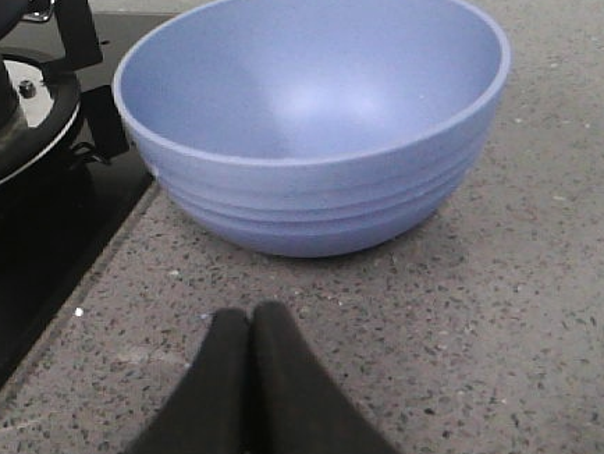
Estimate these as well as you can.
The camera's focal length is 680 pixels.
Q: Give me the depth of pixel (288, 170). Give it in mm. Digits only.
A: 193
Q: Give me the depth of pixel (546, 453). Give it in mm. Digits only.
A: 208
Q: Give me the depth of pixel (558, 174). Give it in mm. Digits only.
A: 306
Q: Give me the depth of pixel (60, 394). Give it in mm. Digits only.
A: 235
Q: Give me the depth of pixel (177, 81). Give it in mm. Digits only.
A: 293
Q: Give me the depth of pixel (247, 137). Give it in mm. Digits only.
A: 319
